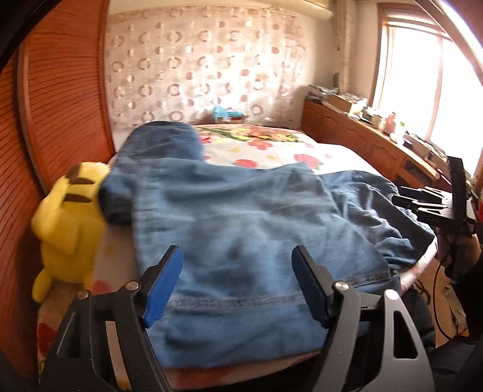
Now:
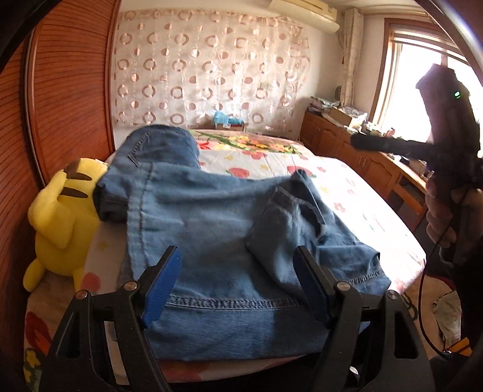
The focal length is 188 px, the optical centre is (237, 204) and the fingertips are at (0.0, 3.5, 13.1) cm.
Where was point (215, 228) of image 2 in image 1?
[228, 223]
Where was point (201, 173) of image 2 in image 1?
[209, 166]
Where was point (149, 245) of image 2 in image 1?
[158, 245]
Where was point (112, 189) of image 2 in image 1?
[117, 190]
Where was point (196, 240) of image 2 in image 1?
[209, 237]
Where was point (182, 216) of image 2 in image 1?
[192, 213]
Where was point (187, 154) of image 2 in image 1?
[191, 148]
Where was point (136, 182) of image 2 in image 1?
[140, 180]
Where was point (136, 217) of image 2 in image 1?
[143, 217]
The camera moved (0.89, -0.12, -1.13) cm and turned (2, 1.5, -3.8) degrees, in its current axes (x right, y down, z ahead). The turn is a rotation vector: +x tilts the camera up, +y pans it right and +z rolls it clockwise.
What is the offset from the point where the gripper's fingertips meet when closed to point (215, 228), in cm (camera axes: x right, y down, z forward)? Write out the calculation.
In image 1: (228, 223)
Lens distortion: small
Corrected for the turn = (228, 223) rotated by (-2, -1.5, 3.8) degrees = (222, 229)
Disparity in x = 222 − 215 = 7 px, too small to triangulate
Estimated depth ≈ 22.6 cm
Right of the camera = (x − centre x) × depth ÷ focal length = (215 − 237) × 22.6 ÷ 188 = -2.6 cm
Down from the camera = (y − centre y) × depth ÷ focal length = (228 − 204) × 22.6 ÷ 188 = 2.9 cm
From the fingertips = (right, down, depth) − fingertips = (-2.6, 2.9, 22.6) − (0.0, 3.5, 13.1) = (-2.6, -0.6, 9.5) cm
Would the fingertips close on that exact spot? no
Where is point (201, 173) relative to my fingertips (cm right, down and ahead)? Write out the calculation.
In image 1: (209, 166)
Lens distortion: small
Corrected for the turn = (209, 166) rotated by (-2, -1.5, 3.8) degrees = (207, 171)
Disparity in x = 207 − 201 = 6 px, too small to triangulate
Estimated depth ≈ 24.5 cm
Right of the camera = (x − centre x) × depth ÷ focal length = (201 − 237) × 24.5 ÷ 188 = -4.7 cm
Down from the camera = (y − centre y) × depth ÷ focal length = (173 − 204) × 24.5 ÷ 188 = -4.0 cm
From the fingertips = (right, down, depth) − fingertips = (-4.7, -4.0, 24.5) − (0.0, 3.5, 13.1) = (-4.7, -7.5, 11.4) cm
Would the fingertips close on that exact spot? no
